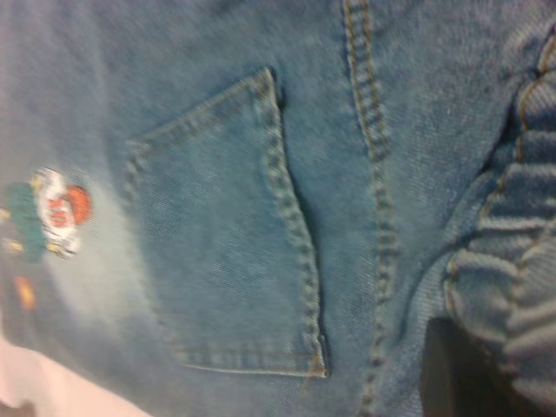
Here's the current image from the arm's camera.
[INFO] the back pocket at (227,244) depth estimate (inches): 10
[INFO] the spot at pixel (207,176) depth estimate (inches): 10
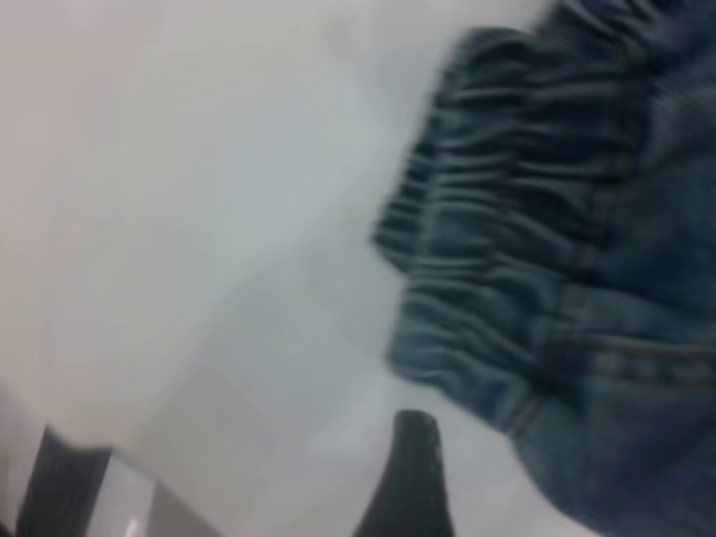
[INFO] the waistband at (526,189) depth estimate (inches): 9
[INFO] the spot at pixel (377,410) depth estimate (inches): 11
